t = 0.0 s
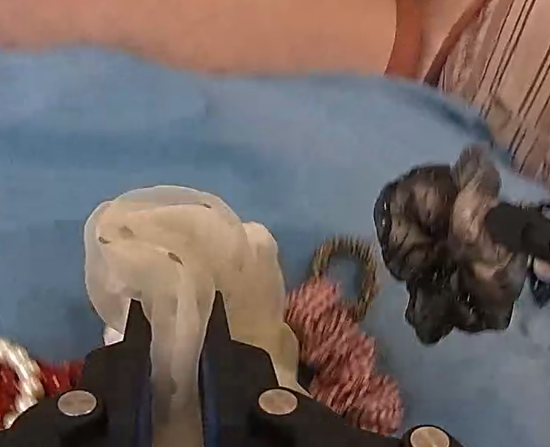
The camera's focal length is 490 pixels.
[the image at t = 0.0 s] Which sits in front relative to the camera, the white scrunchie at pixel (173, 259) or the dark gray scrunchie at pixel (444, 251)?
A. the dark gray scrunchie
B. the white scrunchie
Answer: B
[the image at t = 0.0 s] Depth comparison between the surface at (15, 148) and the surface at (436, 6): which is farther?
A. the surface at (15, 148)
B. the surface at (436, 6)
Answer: B
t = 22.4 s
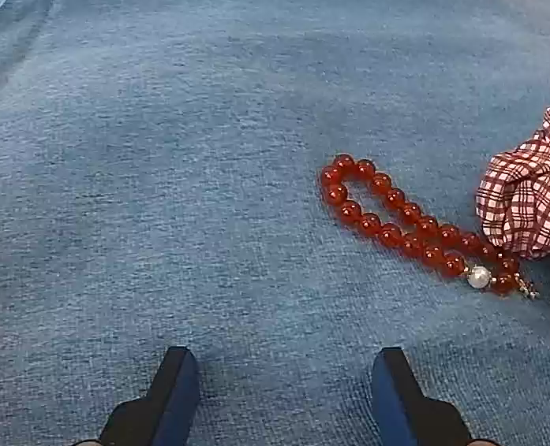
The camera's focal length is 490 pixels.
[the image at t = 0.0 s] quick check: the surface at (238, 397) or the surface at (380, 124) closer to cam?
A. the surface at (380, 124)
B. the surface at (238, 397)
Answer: B
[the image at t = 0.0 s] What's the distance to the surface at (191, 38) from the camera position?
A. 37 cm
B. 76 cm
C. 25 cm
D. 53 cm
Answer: D
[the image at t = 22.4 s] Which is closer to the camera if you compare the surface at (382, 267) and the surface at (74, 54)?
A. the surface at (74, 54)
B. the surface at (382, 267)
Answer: B
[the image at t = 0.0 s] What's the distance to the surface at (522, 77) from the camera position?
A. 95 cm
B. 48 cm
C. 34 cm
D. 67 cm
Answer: D
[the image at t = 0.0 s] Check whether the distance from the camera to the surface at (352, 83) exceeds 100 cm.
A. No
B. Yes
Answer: A
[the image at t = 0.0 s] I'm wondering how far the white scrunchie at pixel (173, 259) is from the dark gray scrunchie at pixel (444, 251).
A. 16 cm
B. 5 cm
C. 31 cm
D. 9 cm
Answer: A
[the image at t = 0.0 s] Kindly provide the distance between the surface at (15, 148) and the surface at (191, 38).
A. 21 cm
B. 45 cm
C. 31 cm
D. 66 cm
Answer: C
